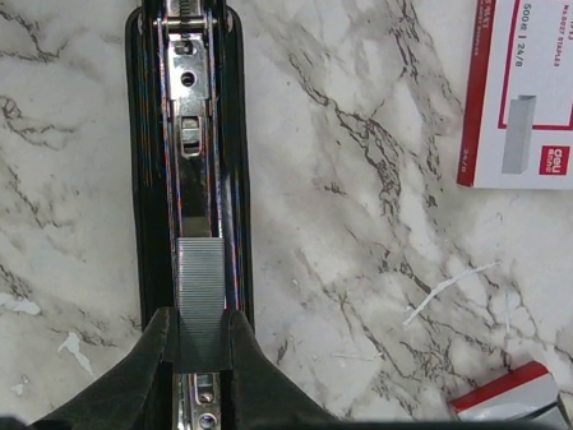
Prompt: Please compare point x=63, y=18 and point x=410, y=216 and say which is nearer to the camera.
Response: point x=63, y=18

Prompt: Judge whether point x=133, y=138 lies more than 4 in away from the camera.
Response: yes

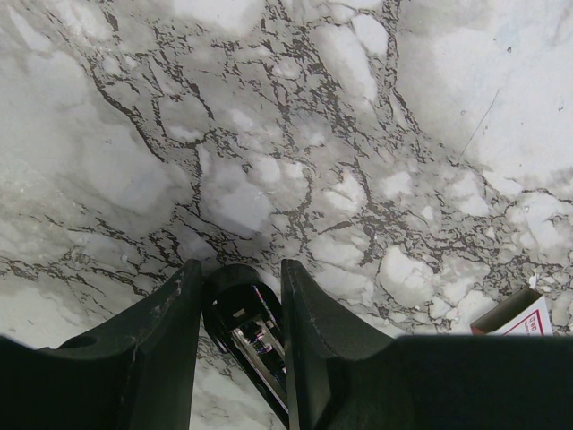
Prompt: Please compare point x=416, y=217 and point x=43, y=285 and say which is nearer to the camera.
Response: point x=43, y=285

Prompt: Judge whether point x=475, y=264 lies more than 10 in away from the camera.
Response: no

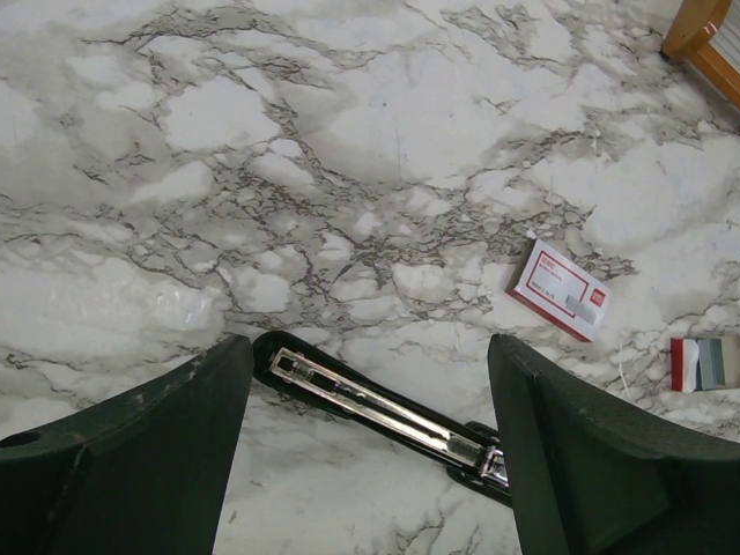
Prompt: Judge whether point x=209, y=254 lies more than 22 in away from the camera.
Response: no

